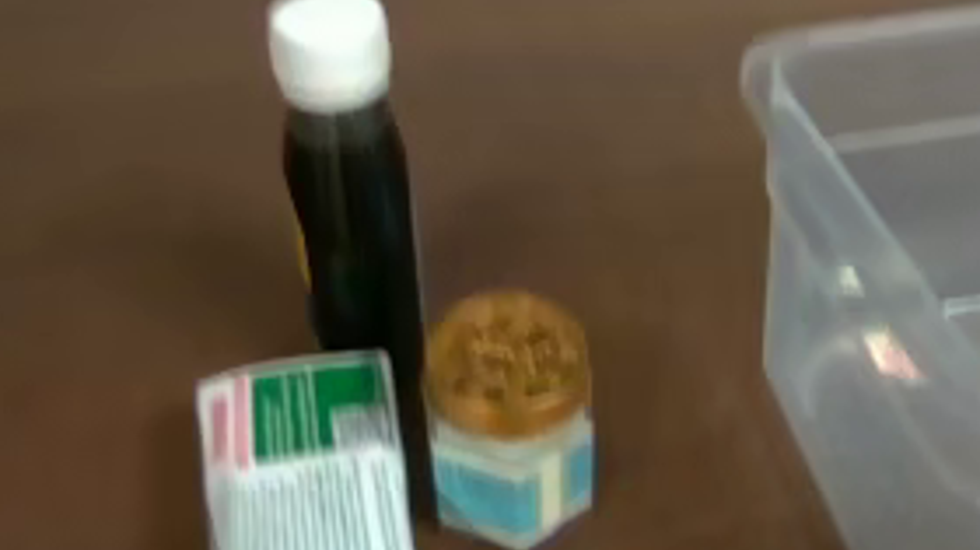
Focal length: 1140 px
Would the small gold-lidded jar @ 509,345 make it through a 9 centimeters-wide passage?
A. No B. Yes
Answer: B
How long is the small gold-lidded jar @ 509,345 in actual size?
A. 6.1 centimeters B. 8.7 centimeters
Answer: A
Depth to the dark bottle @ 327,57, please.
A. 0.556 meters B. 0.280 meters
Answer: B
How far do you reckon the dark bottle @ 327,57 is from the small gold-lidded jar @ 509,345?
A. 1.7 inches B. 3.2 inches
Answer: B
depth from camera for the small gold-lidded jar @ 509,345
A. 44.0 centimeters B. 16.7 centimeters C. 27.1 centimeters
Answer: C
